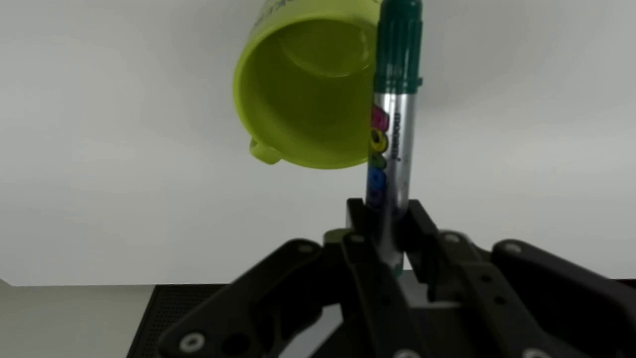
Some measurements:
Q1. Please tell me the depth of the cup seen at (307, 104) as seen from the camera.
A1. 23.9 centimetres

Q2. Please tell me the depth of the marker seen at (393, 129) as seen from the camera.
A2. 14.0 centimetres

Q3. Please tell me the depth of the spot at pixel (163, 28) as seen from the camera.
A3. 25.2 centimetres

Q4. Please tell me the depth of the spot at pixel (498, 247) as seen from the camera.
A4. 12.1 centimetres

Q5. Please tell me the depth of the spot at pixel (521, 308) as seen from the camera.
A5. 8.6 centimetres

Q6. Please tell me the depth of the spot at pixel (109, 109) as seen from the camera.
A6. 30.9 centimetres

